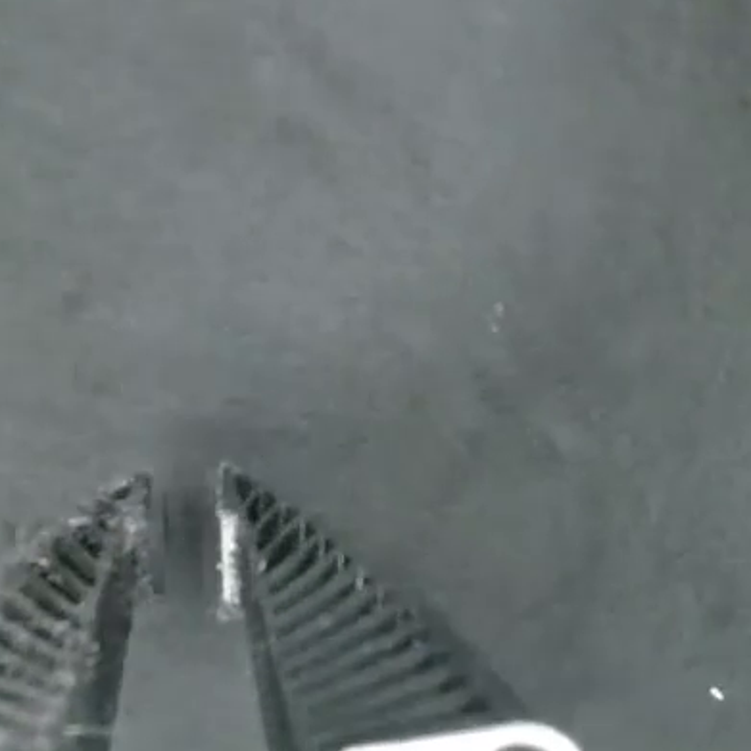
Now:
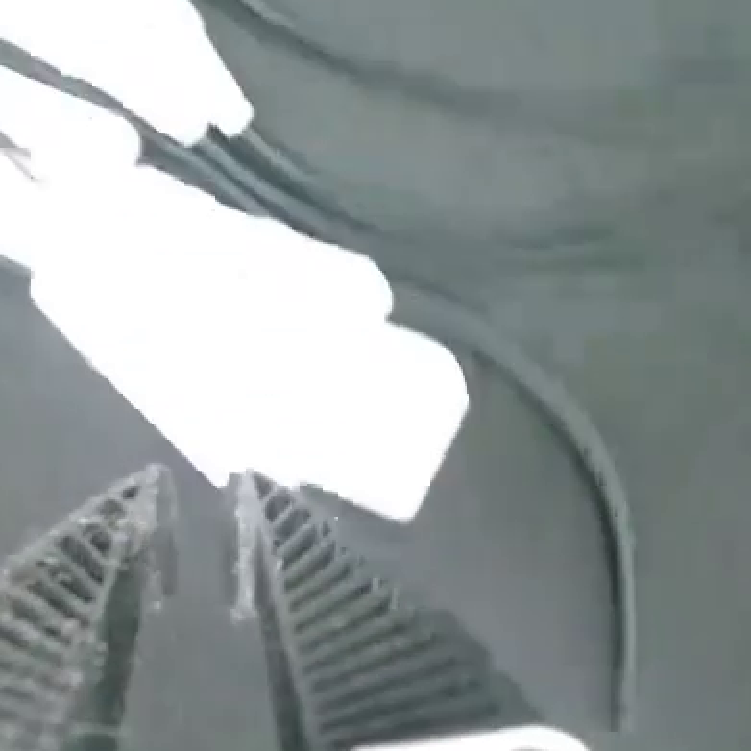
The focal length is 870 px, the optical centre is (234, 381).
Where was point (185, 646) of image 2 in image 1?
out of view
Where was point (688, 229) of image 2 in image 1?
out of view
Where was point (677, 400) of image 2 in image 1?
out of view
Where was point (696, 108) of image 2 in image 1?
out of view
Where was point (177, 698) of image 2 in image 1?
out of view
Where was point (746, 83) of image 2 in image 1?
out of view
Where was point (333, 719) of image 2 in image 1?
on the gripper
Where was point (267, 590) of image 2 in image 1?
on the gripper
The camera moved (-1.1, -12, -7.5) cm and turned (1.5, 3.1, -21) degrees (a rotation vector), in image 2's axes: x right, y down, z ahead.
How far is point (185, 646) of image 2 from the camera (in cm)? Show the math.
Match in image 1: out of view, so can't triangulate
Depth ≈ 19.6 cm
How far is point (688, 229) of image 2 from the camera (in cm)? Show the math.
Match in image 1: out of view, so can't triangulate
Depth ≈ 18.9 cm
